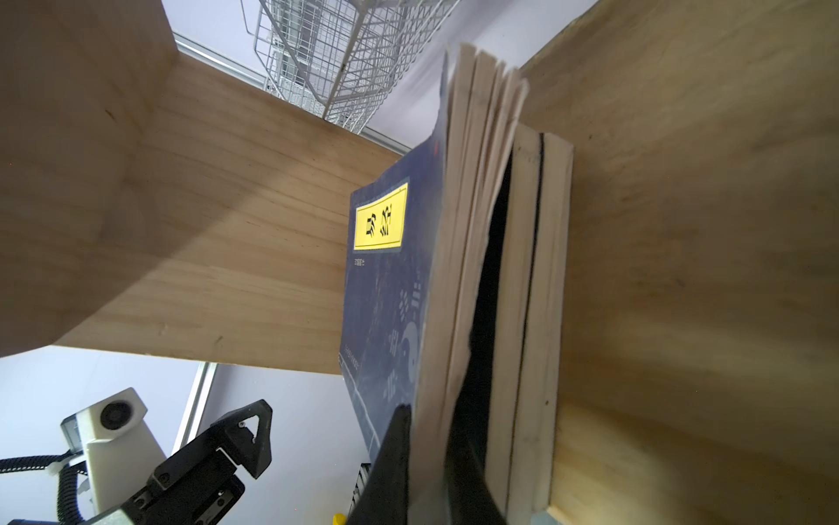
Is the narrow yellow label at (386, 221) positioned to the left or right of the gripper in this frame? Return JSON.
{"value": "left"}

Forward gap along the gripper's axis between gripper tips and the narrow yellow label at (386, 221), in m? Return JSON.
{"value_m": 0.073}

